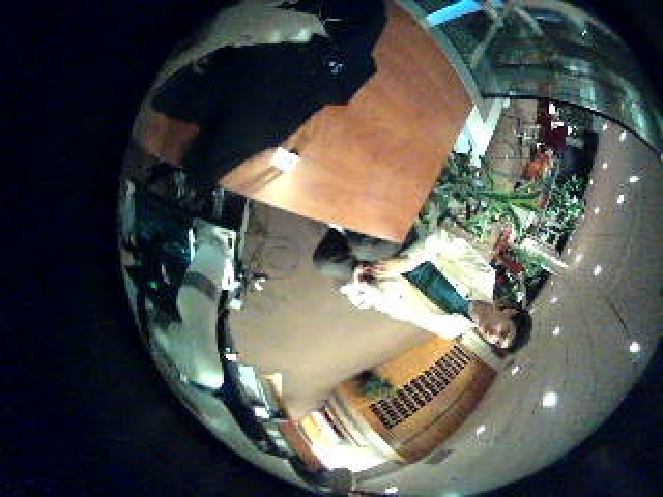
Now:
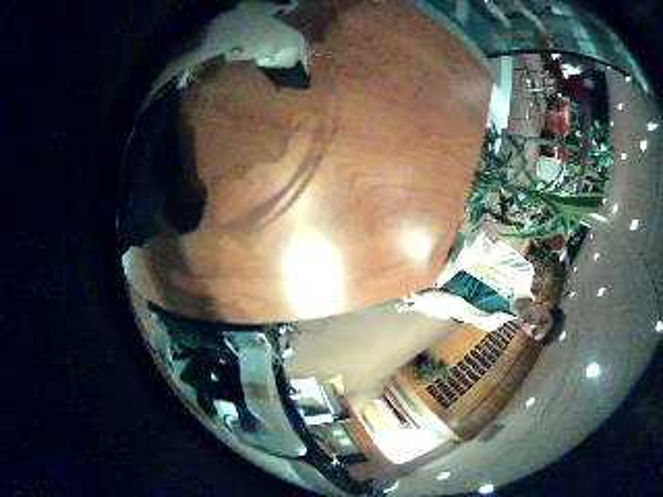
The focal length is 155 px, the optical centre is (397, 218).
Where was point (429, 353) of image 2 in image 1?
[376, 371]
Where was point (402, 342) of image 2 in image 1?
[350, 351]
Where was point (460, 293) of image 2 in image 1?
[418, 283]
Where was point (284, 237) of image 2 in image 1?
[324, 129]
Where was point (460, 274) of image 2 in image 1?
[423, 262]
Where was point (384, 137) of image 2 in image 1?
[399, 106]
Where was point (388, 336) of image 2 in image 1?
[337, 339]
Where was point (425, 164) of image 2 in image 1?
[417, 133]
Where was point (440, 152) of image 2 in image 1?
[427, 131]
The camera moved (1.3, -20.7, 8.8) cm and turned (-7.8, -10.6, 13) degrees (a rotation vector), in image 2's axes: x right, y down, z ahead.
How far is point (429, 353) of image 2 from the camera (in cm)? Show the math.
In image 1: (376, 371)
Lens distortion: too large to triangulate
Estimated depth ≈ 345.7 cm
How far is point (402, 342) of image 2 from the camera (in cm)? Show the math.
In image 1: (350, 351)
Lens distortion: too large to triangulate
Estimated depth ≈ 236.0 cm
